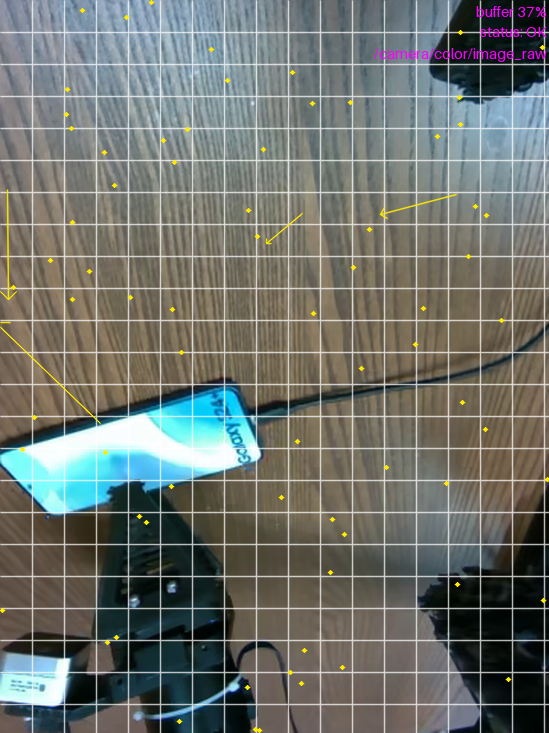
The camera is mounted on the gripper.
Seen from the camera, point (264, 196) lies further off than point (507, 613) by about 0.148 m.
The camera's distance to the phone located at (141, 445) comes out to 0.318 m.
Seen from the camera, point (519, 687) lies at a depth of 0.069 m.
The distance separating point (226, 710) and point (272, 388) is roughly 0.176 m.
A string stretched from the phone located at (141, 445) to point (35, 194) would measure 0.164 m.
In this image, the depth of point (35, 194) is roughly 0.218 m.
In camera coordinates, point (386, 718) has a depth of 0.786 m.
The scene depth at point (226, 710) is 0.281 m.
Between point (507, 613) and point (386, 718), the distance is 0.863 m.
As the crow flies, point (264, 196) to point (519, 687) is 0.209 m.
